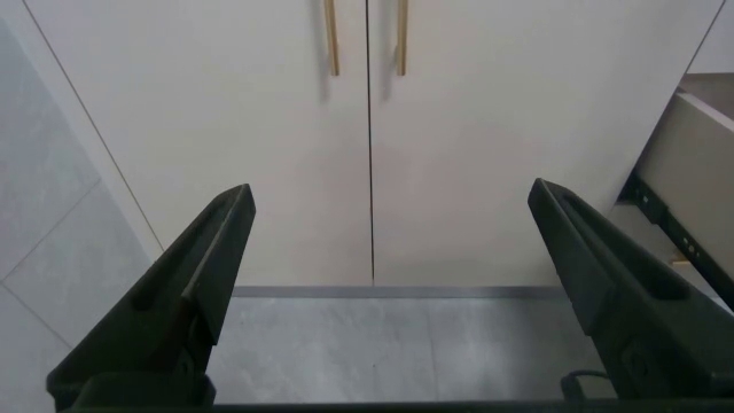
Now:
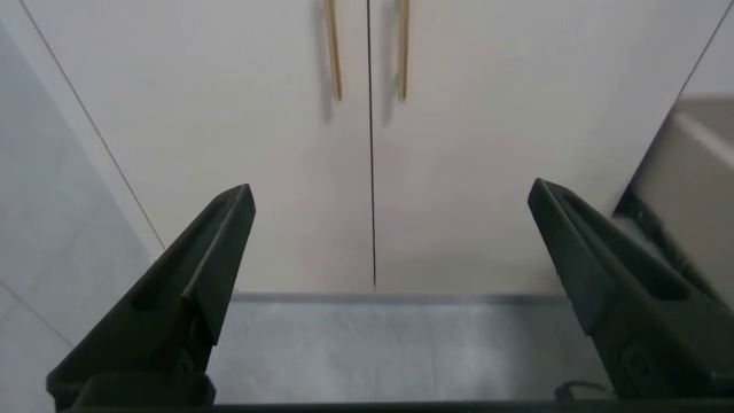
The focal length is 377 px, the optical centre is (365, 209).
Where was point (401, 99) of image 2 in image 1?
[401, 75]
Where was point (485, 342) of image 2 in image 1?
[486, 336]
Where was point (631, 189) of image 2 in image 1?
[635, 174]
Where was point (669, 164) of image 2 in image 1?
[674, 147]
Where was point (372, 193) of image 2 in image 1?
[370, 179]
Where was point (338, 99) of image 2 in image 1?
[336, 76]
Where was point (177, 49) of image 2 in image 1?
[168, 25]
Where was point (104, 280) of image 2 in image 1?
[93, 269]
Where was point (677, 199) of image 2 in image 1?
[683, 182]
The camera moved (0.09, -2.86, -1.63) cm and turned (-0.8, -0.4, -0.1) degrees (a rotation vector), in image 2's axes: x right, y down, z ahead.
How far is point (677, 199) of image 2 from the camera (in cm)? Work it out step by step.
Same point in image 1: (683, 182)
Lens distortion: small
Without the rotation = (683, 182) rotated by (0.8, 0.4, 0.1) degrees = (688, 177)
Shift in y = 177 - 199 = -22 px
Pixels from centre = 177 - 209 = -32 px
Depth = (focal length * move down - pixels from centre * move ahead) / shift = (377 * (-2.86) - (-32) * (-1.63)) / (-22) = (-1078.22 - 52.16) / (-22) = -1130.38 / (-22) = 51.4 cm
